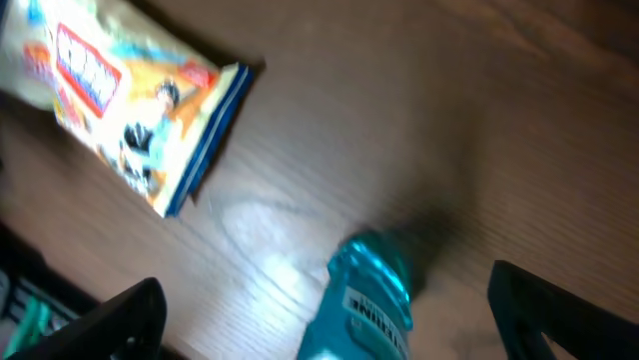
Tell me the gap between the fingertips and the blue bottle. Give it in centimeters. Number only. 7.6
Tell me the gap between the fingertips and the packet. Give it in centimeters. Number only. 20.2
